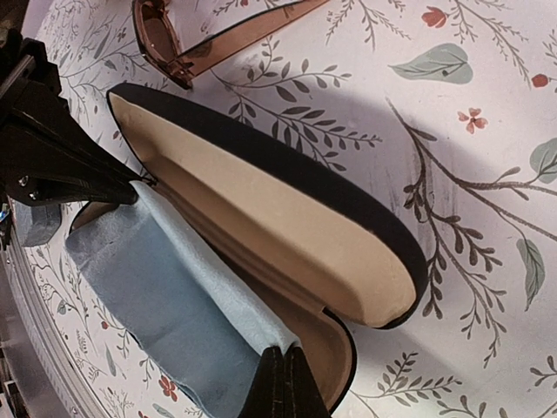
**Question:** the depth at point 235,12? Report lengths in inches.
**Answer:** About 5.7 in.

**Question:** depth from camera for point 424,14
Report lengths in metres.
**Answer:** About 0.101 m.

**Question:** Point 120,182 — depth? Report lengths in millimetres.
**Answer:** About 134 mm.

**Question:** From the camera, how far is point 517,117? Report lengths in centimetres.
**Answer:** About 8.5 cm.

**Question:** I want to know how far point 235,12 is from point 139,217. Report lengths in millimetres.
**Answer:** About 126 mm.

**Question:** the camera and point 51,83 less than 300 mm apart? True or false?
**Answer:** True.

